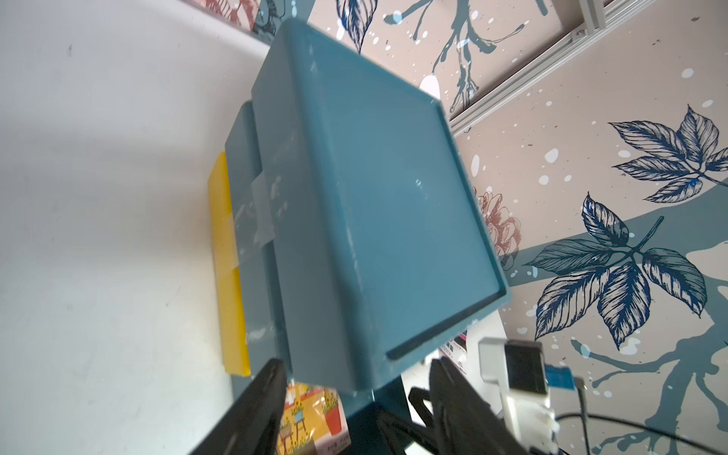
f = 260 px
Question: What's the spacing between the jaw tips and the yellow strip (millimeters)? Format: JSON
Answer: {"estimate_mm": 183}

